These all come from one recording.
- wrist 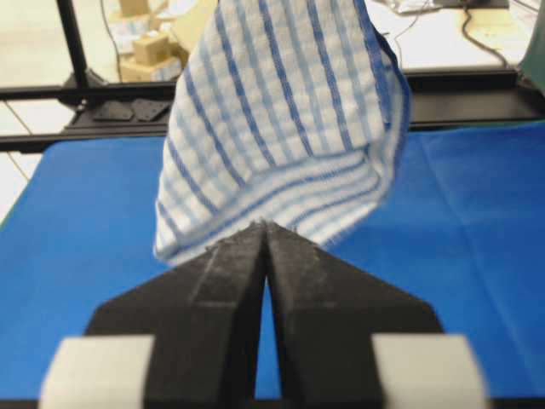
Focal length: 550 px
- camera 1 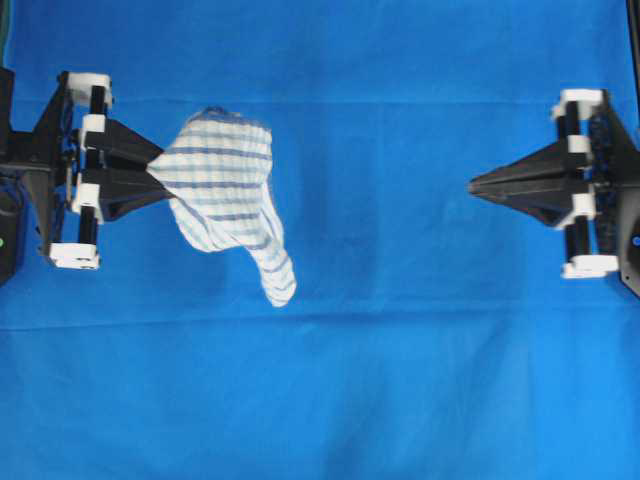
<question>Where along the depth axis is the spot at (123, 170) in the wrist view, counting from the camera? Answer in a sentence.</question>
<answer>The camera is separated from the spot at (123, 170) in the wrist view by 690 millimetres.</answer>
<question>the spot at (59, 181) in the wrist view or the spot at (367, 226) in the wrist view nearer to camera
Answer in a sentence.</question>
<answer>Comparing the spot at (59, 181) in the wrist view and the spot at (367, 226) in the wrist view, the smaller distance from the camera belongs to the spot at (367, 226) in the wrist view.</answer>
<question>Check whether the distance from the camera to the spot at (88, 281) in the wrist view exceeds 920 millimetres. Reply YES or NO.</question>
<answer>NO.</answer>
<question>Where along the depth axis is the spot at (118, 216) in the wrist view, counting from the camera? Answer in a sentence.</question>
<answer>By my estimate, the spot at (118, 216) in the wrist view is 616 millimetres from the camera.</answer>
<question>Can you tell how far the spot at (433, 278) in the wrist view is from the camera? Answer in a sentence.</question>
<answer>Looking through the camera, the spot at (433, 278) in the wrist view is about 518 millimetres away.</answer>
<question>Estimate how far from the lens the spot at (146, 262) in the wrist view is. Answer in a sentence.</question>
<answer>The depth of the spot at (146, 262) in the wrist view is 553 millimetres.</answer>
